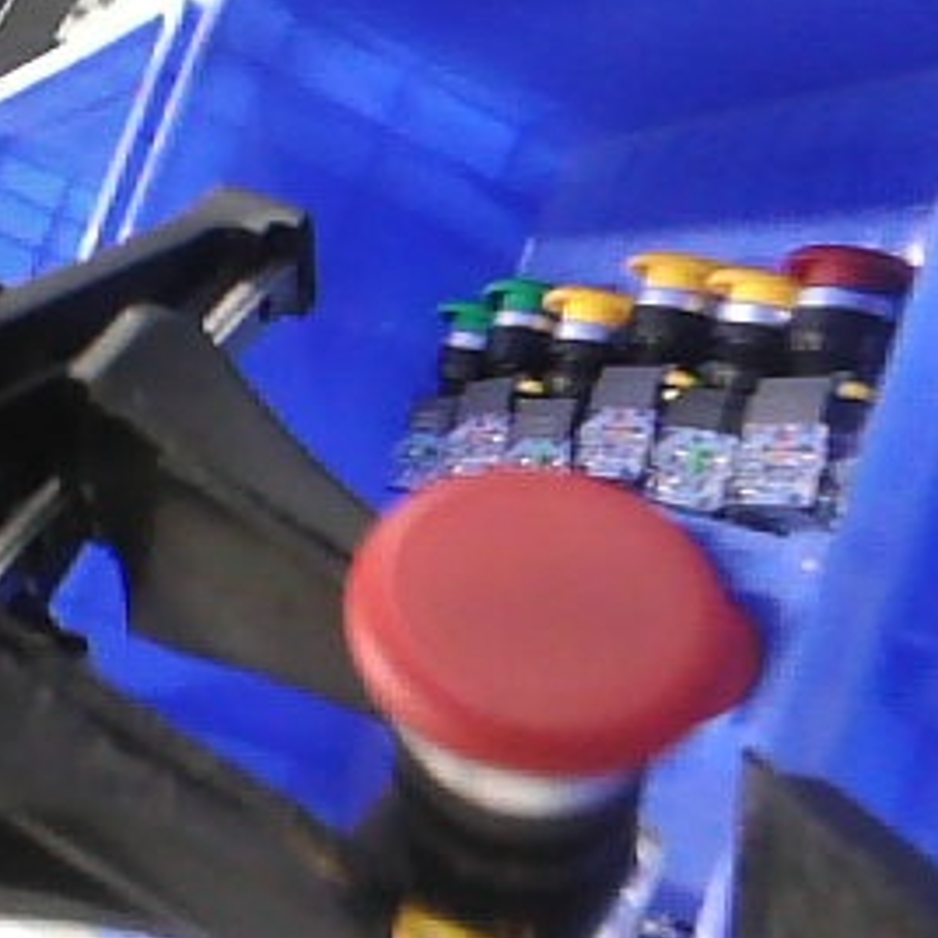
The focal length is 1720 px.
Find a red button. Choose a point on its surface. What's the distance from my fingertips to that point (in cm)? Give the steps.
Where the fingertips would meet: at (303, 923), depth ~ 11.7 cm
Red button: at (544, 628), depth ~ 17.1 cm
Forward = object depth - fingertip depth = 17.1 - 11.7 = 5.4 cm
Right of the fingertips ~ 2.5 cm
Down from the fingertips ~ -1.4 cm
Distance = sqrt(forward**2 + right**2 + down**2) = sqrt(5.4**2 + 2.5**2 + (-1.4)**2) = 6.1 cm
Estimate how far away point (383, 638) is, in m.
0.17
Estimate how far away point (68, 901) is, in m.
0.21
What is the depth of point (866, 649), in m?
0.24
